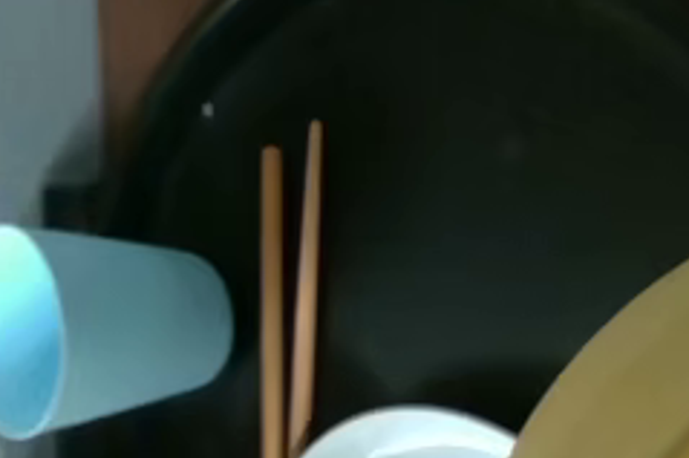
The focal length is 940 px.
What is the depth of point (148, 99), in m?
0.389
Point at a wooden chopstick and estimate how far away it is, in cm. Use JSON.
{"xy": [315, 133], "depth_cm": 35.1}
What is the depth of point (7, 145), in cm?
40.9
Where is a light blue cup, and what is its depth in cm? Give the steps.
Position in the image: (93, 315)
Opposite edges: (95, 237), (95, 419)
Size in the image = 419 − 237 = 182 px
Physical size ≈ 6.6 cm
Distance from the camera = focal length × physical size / size in the image = 940 × 6.6 / 182 = 34.1 cm
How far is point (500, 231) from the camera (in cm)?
30.5
